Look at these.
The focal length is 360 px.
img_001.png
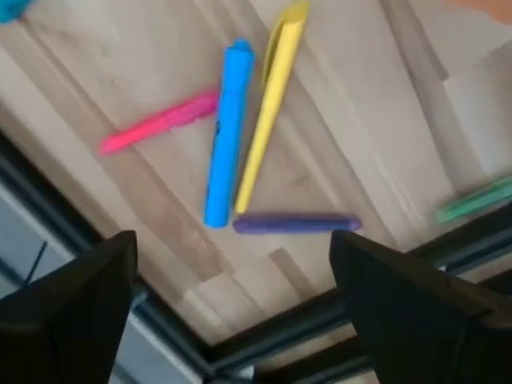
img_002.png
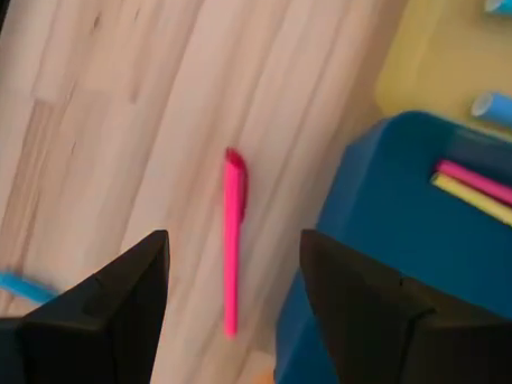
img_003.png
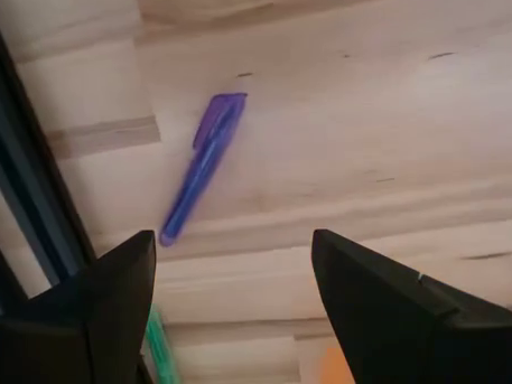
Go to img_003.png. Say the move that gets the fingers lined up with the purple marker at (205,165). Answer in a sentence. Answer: Shift it 0.010 metres left and 0.006 metres up.
